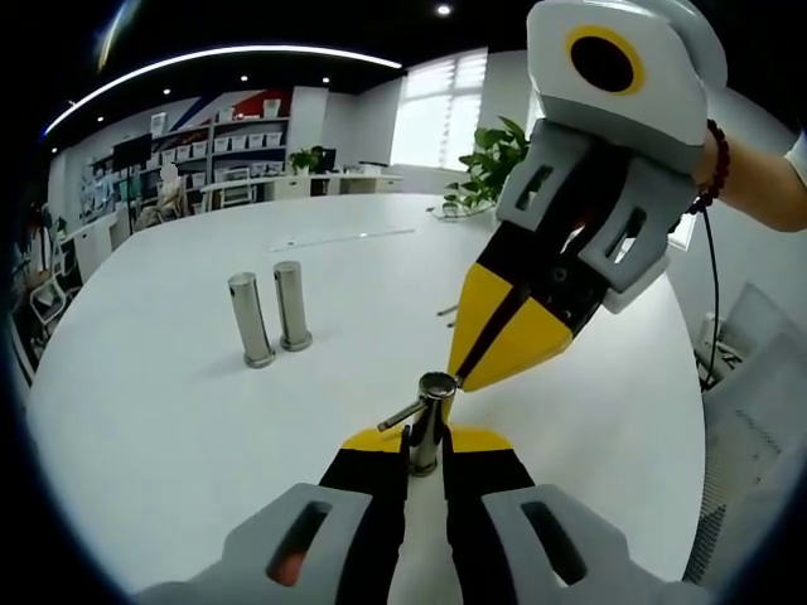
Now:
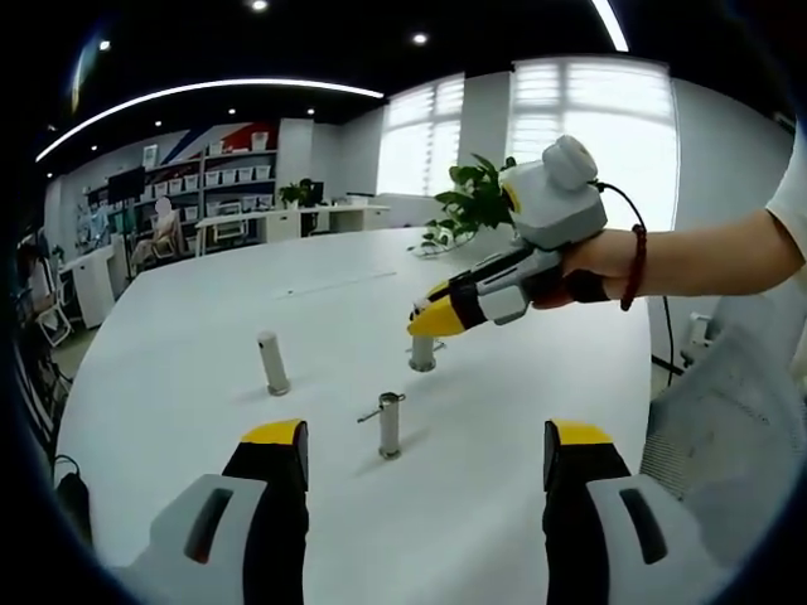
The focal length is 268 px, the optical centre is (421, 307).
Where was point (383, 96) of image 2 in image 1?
[402, 67]
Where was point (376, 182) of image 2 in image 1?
[390, 152]
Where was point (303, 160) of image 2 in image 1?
[315, 128]
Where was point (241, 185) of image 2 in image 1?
[251, 152]
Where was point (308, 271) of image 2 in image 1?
[314, 225]
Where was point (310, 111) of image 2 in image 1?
[325, 80]
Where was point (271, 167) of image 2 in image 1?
[282, 134]
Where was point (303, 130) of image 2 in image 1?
[317, 98]
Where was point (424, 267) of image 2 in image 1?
[444, 229]
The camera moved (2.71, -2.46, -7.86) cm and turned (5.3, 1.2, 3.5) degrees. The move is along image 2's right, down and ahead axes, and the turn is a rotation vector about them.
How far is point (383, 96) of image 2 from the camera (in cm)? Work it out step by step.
In image 1: (402, 67)
Lens distortion: too large to triangulate
Estimated depth ≈ 344.9 cm
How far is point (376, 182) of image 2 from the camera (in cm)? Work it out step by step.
In image 1: (390, 152)
Lens distortion: too large to triangulate
Estimated depth ≈ 415.8 cm
